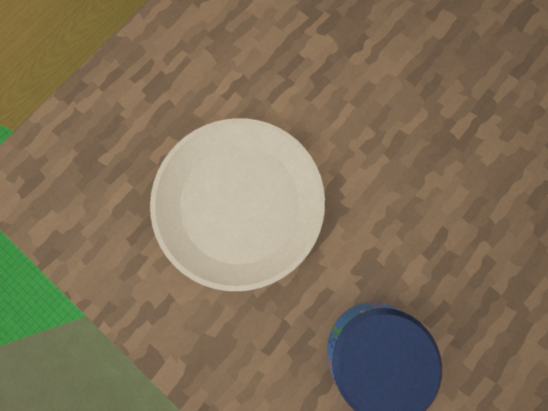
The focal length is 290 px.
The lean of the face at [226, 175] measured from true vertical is 90°.
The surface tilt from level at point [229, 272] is 37°.
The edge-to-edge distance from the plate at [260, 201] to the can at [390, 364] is 0.059 m.
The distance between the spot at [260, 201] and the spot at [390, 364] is 0.169 m.
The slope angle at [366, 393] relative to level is 0°.
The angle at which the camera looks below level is 81°.
